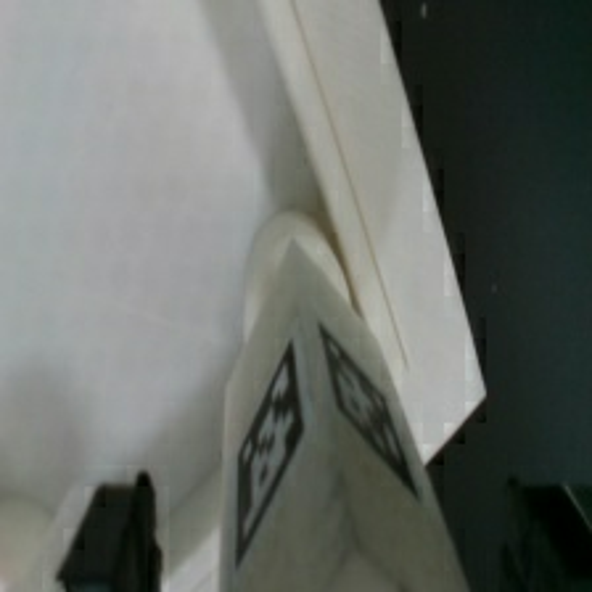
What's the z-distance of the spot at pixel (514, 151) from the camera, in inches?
about 6.2 inches
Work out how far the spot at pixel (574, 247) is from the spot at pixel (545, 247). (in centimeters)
about 1.3 centimeters
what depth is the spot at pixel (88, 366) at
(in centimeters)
about 14.6 centimeters
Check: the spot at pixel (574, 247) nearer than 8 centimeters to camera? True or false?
false
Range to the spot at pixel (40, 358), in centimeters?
about 14.4 centimeters
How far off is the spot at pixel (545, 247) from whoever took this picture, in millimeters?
about 163 millimeters
